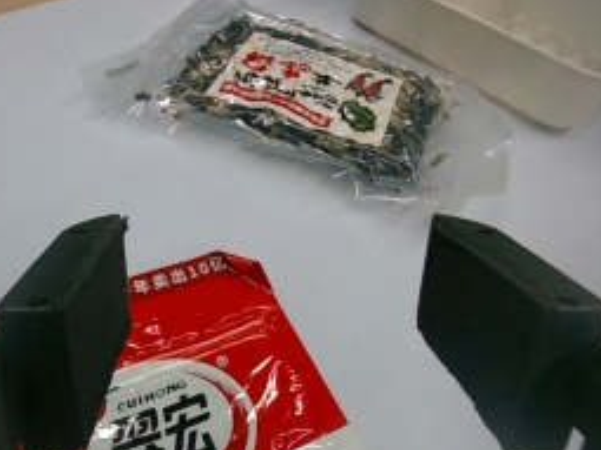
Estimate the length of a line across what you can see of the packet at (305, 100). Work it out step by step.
Physical size ≈ 27.2 cm
Edge pixels: (146, 42), (505, 173)
Size in pixels = √((505 - 146)² + (173 - 42)²) = 382 px
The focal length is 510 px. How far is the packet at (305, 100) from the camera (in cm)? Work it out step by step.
Distance from the camera = focal length · physical size / size in pixels = 510 · 27.2 / 382 = 36.3 cm
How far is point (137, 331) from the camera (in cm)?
23.0
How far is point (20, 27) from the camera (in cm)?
38.6
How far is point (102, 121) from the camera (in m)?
0.331
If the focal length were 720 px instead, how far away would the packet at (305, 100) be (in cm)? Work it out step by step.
Distance from the camera = focal length · physical size / size in pixels = 720 · 27.2 / 382 = 51.3 cm
